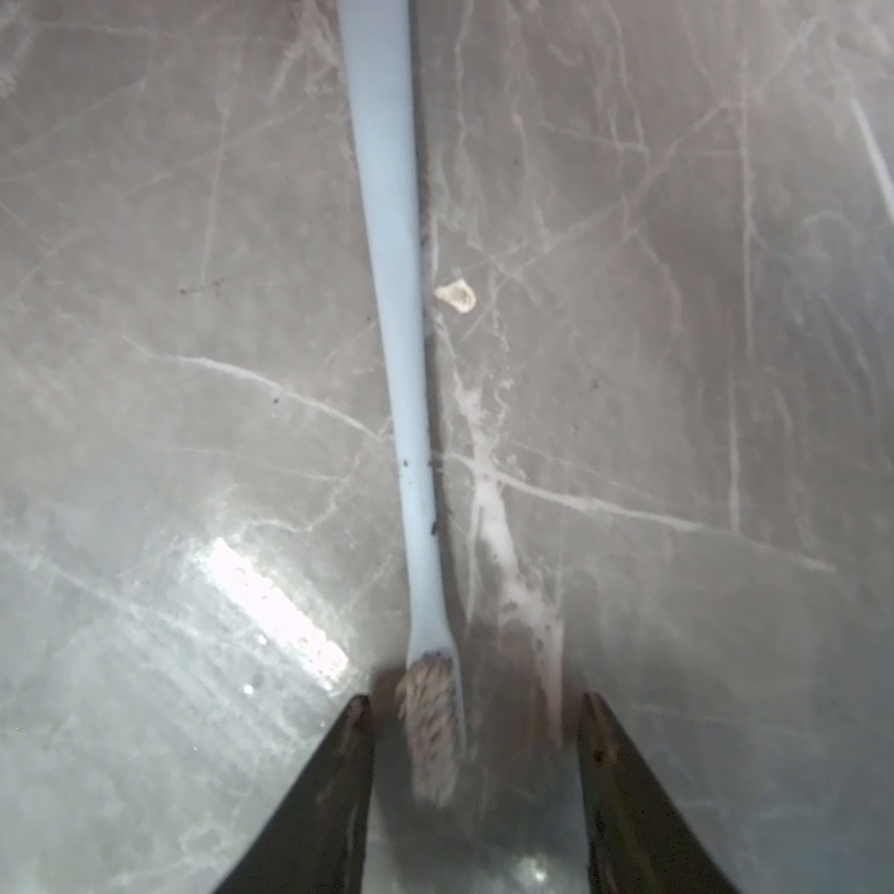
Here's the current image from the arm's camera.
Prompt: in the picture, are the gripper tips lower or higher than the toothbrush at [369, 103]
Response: Lower.

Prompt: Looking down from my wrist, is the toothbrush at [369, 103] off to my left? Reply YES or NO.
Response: YES.

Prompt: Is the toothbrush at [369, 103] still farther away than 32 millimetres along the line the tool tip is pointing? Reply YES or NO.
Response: YES.

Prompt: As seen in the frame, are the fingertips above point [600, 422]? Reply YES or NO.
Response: NO.

